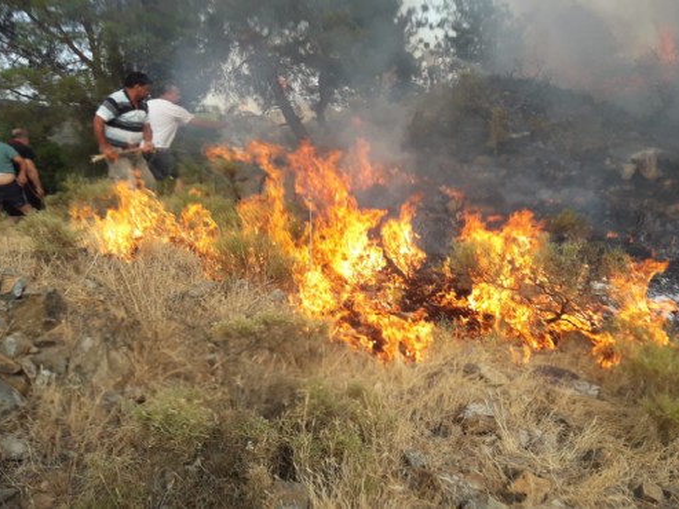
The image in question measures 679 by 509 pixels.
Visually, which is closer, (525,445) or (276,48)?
(525,445)

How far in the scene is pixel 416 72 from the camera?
1382 centimetres

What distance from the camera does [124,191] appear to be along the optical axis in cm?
662

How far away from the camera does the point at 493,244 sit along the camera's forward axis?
5441mm

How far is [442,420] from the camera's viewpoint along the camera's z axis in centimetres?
326

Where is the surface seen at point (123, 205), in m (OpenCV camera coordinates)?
(-2.65, -0.60, 6.36)

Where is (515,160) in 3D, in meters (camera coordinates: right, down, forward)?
(4.00, -2.14, 11.03)

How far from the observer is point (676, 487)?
280 cm

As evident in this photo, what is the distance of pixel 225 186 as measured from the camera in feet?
31.4

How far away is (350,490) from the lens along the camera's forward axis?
8.18 ft

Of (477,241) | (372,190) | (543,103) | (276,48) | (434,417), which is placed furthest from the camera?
(543,103)

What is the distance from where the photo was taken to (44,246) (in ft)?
15.9

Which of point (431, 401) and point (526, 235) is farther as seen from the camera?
point (526, 235)

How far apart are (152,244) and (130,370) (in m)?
2.29

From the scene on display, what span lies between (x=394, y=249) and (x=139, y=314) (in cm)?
322

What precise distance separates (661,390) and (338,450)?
2.41m

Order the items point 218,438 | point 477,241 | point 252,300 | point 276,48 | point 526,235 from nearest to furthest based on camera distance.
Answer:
point 218,438 → point 252,300 → point 477,241 → point 526,235 → point 276,48

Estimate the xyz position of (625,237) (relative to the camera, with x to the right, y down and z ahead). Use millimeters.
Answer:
(4617, -278, 7719)

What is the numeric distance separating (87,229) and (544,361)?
16.0 ft

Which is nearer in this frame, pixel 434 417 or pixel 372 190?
pixel 434 417

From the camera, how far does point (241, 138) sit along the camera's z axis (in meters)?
15.9

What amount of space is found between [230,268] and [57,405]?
2.38 metres

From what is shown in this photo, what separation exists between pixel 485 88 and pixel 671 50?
7103 mm
